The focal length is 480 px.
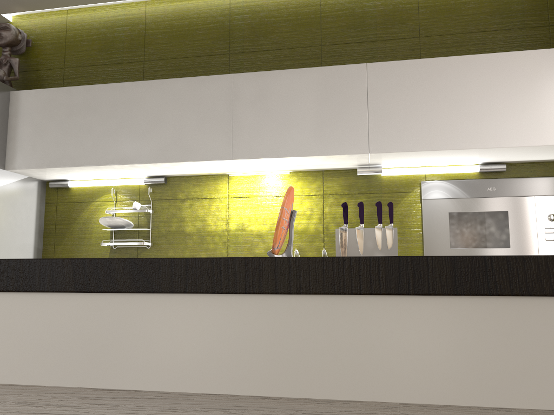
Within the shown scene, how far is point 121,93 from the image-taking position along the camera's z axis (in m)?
2.45

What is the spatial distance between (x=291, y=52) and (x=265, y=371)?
2263mm

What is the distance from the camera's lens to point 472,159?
2290 mm

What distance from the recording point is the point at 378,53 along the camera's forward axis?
2568 mm

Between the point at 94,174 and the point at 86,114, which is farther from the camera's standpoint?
the point at 94,174

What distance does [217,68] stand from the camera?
273cm

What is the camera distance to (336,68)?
2252 mm

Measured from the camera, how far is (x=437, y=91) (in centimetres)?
215

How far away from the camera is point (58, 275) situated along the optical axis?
752 mm

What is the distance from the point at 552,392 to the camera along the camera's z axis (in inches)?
24.0

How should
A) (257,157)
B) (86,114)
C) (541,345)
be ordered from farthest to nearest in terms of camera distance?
(86,114) → (257,157) → (541,345)

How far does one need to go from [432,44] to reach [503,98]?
59 centimetres

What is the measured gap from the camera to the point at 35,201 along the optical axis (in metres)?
2.75

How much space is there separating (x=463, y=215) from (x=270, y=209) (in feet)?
3.21

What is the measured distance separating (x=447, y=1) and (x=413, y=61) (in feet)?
1.99

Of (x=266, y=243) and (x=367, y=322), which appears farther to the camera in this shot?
(x=266, y=243)

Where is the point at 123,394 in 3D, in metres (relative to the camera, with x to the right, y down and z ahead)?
(-0.30, 0.36, 0.93)

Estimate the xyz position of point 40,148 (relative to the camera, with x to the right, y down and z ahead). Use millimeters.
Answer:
(-1229, -305, 2496)

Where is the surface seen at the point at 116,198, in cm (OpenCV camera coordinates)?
(-92, -5, 275)

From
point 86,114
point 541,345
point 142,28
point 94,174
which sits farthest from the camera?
point 142,28

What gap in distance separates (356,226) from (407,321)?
184cm

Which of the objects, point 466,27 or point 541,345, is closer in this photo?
point 541,345

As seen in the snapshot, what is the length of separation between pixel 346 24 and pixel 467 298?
2278mm
